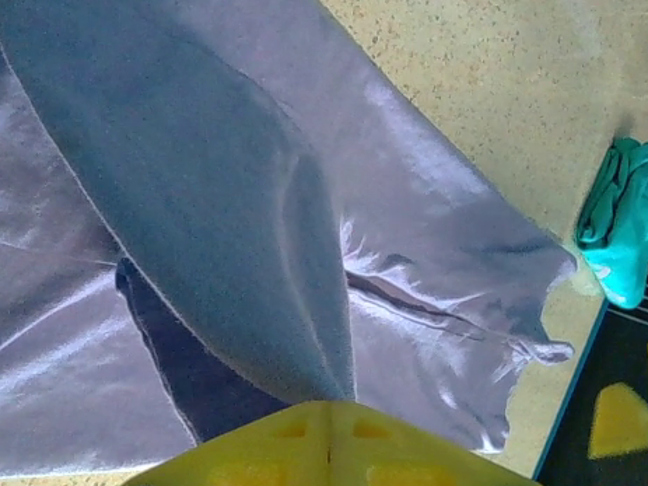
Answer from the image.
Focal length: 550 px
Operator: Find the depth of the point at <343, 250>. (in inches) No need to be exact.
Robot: around 13 in
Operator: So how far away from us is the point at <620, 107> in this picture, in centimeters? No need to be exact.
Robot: around 63 cm
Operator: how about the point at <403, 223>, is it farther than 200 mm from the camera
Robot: yes
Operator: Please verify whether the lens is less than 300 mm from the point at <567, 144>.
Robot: no
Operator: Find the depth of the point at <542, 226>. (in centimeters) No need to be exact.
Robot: around 57 cm
